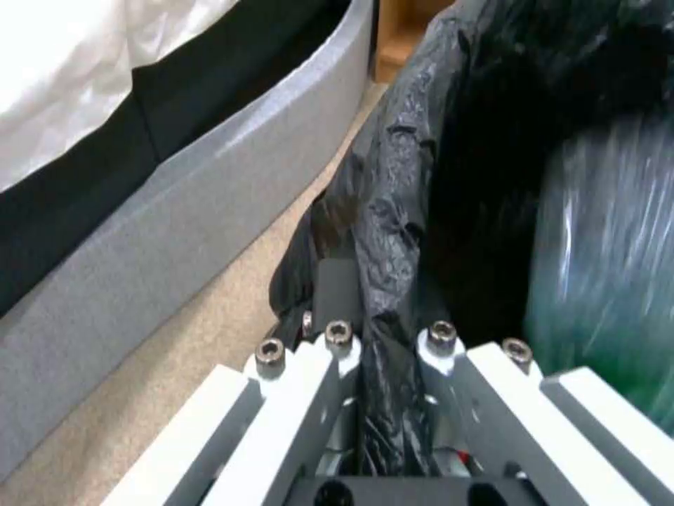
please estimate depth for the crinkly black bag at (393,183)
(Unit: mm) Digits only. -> 115
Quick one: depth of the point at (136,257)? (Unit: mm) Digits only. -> 479
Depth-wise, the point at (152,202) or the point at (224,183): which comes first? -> point at (152,202)
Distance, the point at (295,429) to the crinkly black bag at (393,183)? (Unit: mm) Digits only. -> 69
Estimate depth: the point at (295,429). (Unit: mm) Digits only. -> 69
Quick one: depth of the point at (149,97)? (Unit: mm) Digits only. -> 444
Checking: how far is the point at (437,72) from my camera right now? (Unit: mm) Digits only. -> 136
